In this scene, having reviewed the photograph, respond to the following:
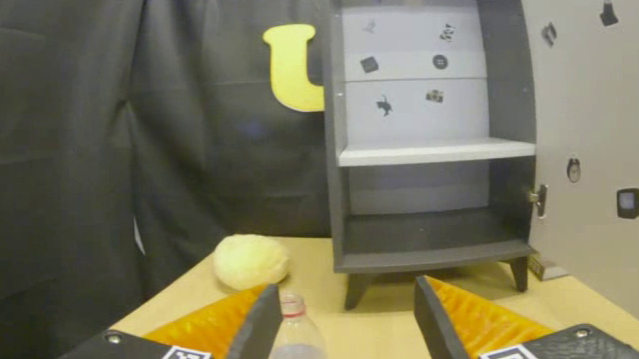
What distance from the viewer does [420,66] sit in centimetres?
73.7

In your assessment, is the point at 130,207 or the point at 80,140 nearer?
the point at 80,140

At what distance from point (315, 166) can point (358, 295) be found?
0.484m

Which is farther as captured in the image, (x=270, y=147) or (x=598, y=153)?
(x=270, y=147)

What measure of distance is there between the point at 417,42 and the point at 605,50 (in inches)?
21.69

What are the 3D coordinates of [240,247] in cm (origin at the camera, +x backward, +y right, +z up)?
(-69.2, -17.5, -17.7)

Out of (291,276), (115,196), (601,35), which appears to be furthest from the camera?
(115,196)

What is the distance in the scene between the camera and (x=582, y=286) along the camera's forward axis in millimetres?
479

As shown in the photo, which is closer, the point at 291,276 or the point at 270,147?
the point at 291,276

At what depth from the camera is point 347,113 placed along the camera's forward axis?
79.0cm

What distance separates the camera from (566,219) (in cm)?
36.5

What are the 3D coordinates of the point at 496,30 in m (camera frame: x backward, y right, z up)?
(-0.580, 0.409, 0.377)

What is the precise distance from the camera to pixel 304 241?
38.85 inches

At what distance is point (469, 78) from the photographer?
0.724 metres

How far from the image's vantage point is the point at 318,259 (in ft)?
2.810

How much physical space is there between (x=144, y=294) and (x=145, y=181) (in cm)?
49.8

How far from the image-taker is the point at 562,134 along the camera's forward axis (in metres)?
0.371

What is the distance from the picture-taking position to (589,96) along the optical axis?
0.291m

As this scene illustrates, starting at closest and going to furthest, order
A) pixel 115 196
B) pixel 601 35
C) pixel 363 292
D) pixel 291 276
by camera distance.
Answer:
pixel 601 35, pixel 363 292, pixel 291 276, pixel 115 196

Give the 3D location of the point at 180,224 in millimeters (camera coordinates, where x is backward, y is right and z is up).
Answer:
(-1083, -500, -202)

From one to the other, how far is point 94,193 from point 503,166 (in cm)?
115.7

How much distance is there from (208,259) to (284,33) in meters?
0.819

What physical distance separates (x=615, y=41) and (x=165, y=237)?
4.431 feet
